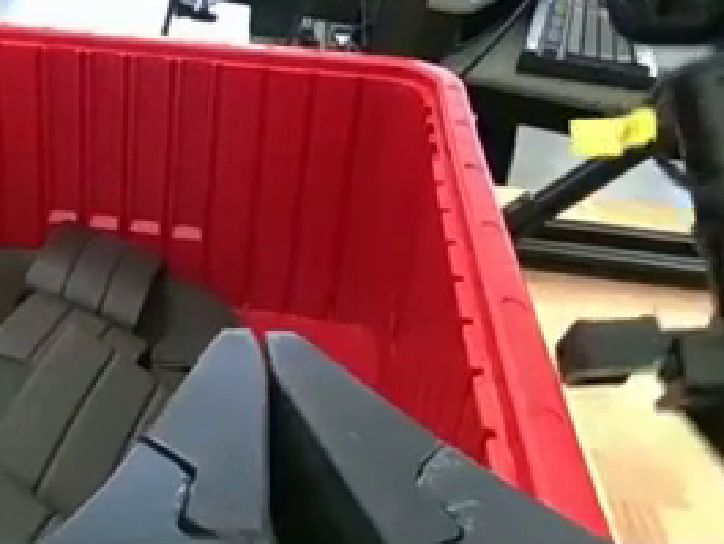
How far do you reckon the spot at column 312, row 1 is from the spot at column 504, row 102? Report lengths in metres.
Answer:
0.337m
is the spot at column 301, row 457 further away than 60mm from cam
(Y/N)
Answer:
Y
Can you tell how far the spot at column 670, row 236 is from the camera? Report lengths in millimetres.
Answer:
915mm
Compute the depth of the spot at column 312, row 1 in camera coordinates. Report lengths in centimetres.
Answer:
128.6cm
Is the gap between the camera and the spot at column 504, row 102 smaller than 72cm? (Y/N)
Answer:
N
